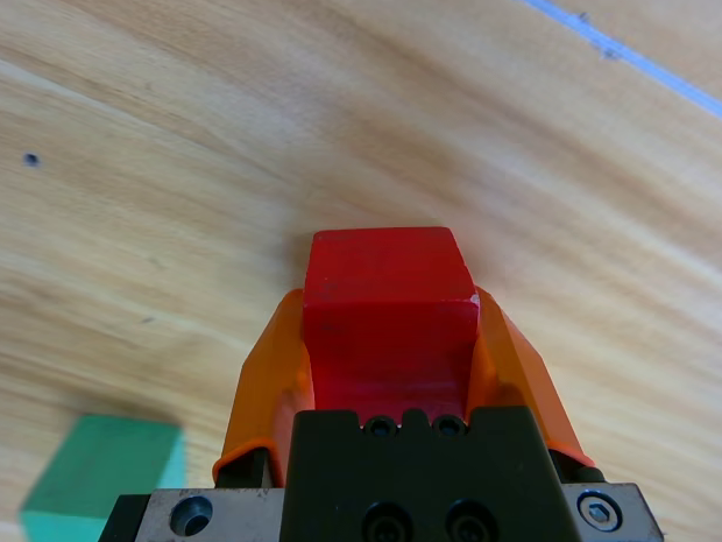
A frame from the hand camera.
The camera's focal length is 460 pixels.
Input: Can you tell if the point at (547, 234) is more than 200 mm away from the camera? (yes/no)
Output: No
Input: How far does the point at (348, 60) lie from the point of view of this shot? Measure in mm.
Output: About 114 mm.
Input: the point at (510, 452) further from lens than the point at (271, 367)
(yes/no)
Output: No
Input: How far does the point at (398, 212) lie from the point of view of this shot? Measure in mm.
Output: Close to 134 mm.
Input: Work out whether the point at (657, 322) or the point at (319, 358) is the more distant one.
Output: The point at (657, 322) is farther.
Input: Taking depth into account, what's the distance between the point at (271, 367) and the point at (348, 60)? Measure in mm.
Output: I'd say 77 mm.
